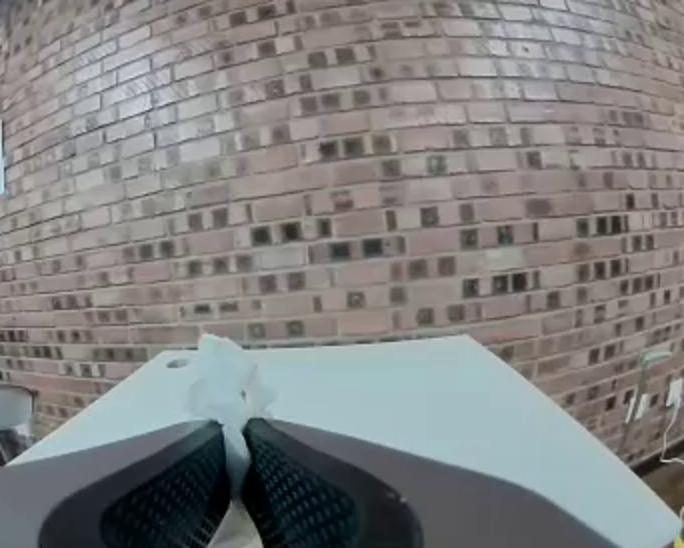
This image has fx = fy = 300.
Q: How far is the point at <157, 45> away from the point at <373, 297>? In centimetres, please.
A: 92.2 cm.
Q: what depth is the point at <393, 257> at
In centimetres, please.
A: 74.8 cm.
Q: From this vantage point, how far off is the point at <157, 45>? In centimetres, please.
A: 62.0 cm.
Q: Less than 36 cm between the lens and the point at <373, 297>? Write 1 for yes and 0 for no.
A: 0
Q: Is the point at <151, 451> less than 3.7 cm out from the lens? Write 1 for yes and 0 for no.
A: 0
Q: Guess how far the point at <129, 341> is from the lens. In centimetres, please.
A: 71.4 cm.
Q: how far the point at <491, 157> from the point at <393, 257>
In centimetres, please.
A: 35.4 cm.
